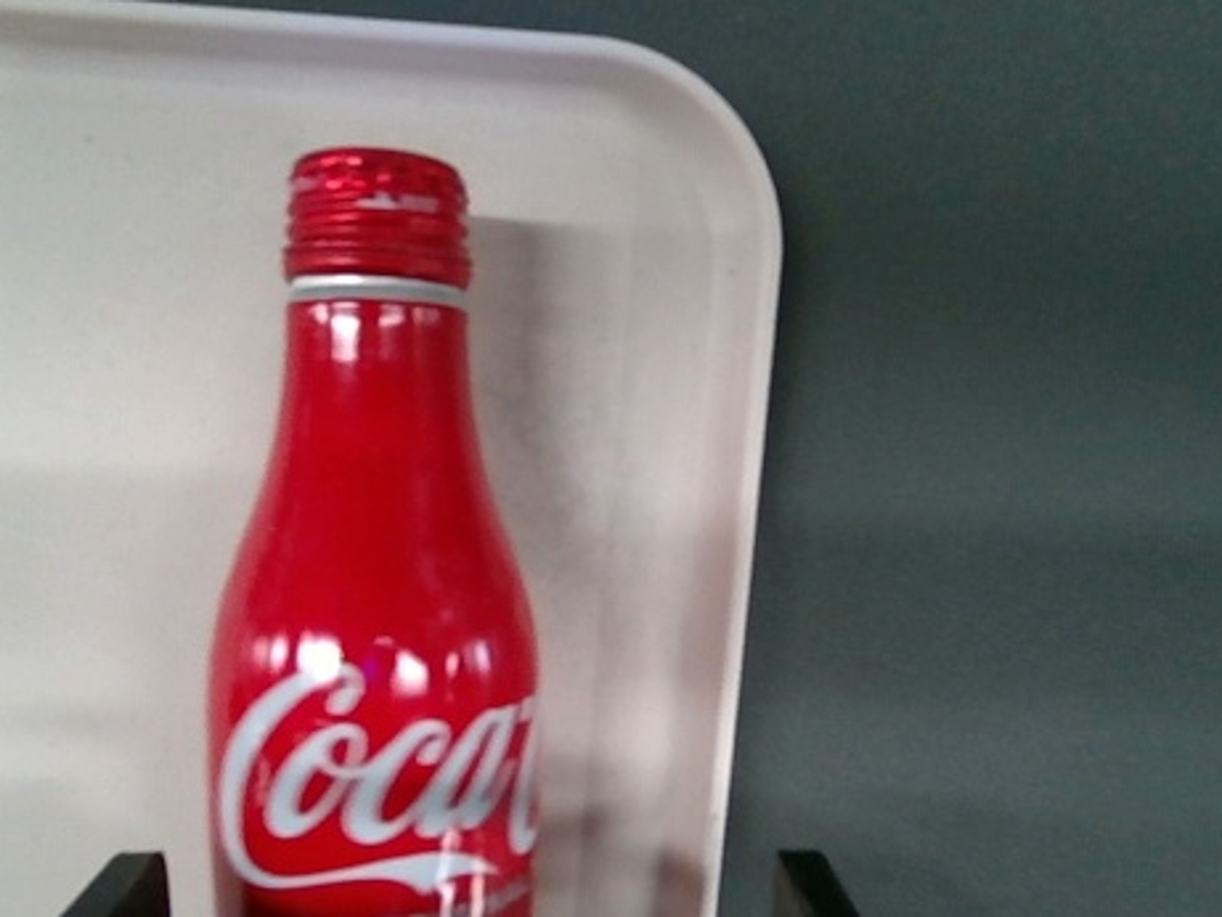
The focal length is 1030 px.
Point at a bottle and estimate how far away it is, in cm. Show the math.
Position in the image: (372, 650)
Endpoints: (213, 651), (534, 651)
Apparent size = 534 - 213 = 321 px
Physical size ≈ 4.6 cm
Distance = focal length × physical size / apparent size = 1030 × 4.6 / 321 = 14.8 cm
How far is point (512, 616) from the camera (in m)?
0.149
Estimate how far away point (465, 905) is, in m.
0.141
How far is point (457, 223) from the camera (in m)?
0.152
